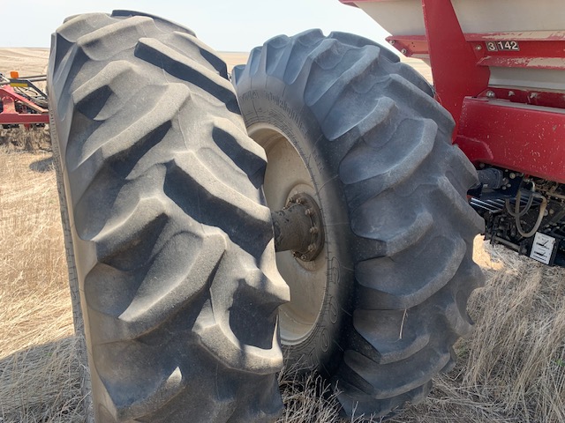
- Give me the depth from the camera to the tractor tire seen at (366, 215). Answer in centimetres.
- 340 centimetres
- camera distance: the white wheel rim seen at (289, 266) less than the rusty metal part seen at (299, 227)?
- no
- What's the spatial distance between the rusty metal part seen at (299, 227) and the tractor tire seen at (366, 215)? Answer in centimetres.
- 62 centimetres
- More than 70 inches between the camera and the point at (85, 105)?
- yes
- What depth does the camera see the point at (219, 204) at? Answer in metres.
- 2.89 metres
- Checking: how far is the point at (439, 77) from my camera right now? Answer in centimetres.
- 425 centimetres
